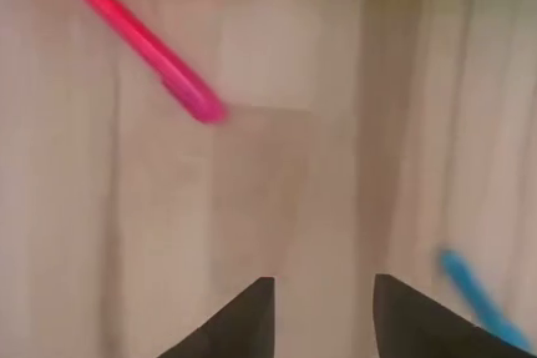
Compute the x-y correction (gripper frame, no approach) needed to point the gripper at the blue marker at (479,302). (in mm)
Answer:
right: 90 mm, then down: 58 mm
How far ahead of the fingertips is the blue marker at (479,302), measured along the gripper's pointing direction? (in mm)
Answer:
89 mm
